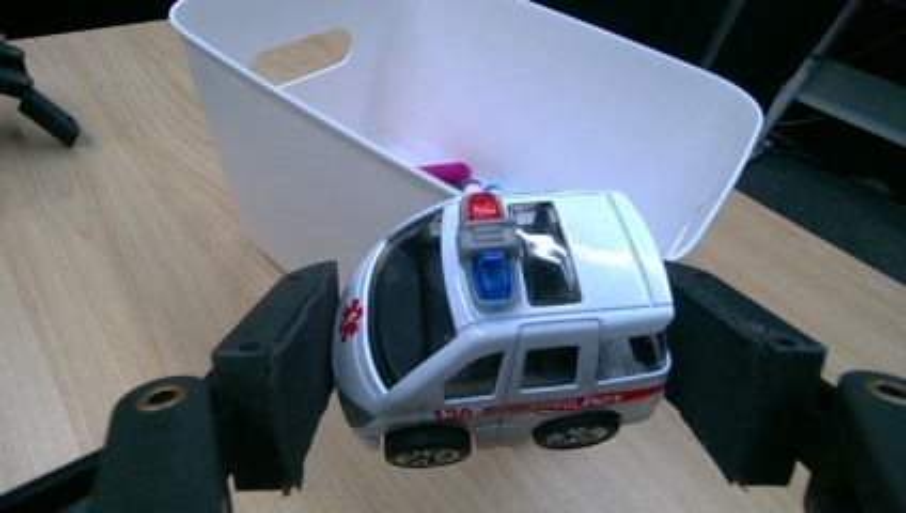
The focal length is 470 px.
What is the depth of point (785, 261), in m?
0.380
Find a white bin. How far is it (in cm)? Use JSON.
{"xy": [488, 84], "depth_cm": 33.2}
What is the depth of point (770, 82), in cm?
179.7
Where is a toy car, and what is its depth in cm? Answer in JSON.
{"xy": [505, 315], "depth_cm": 7.3}
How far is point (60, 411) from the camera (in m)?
0.228
